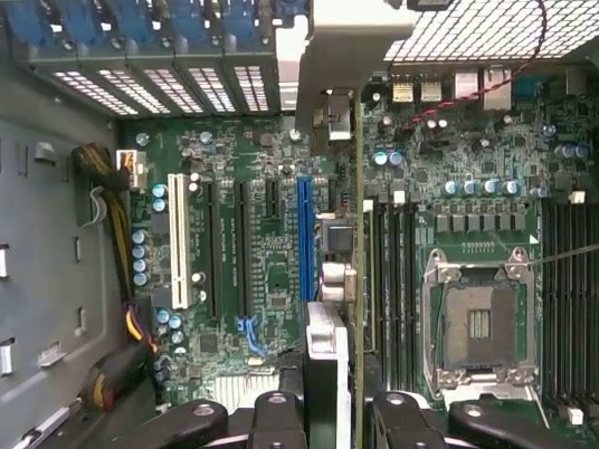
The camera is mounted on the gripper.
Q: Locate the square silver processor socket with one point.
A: <479, 323>
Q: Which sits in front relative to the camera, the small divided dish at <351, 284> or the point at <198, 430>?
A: Not in view
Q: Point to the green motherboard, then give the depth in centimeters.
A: <246, 273>, 28.6cm
